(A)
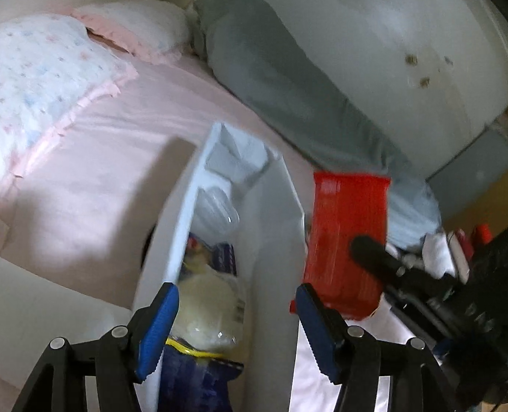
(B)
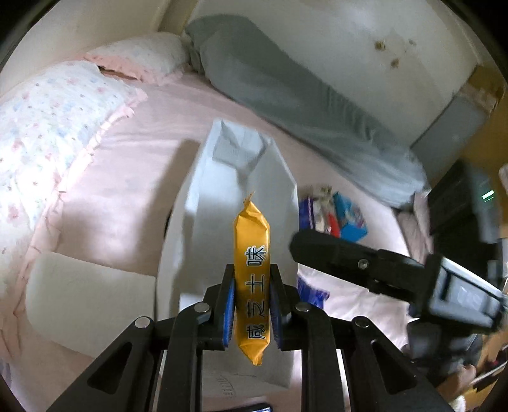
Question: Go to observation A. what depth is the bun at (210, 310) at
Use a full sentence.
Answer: In camera coordinates, the bun at (210, 310) has a depth of 17.4 cm.

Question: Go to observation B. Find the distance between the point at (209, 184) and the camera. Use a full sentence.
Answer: Measured from the camera, the point at (209, 184) is 32.7 cm away.

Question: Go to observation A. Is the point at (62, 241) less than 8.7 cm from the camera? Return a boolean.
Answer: false

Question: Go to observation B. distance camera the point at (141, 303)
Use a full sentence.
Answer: Along the camera's viewing axis, the point at (141, 303) is 14.4 cm out.

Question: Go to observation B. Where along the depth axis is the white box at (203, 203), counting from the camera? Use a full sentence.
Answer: In camera coordinates, the white box at (203, 203) has a depth of 30.3 cm.

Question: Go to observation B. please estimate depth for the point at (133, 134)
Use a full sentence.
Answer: Along the camera's viewing axis, the point at (133, 134) is 31.8 cm out.

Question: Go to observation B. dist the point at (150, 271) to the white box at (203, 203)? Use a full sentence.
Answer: A straight line from the point at (150, 271) to the white box at (203, 203) would be 13.5 cm long.

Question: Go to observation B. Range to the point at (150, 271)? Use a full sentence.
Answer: The distance between the lens and the point at (150, 271) is 21.7 cm.

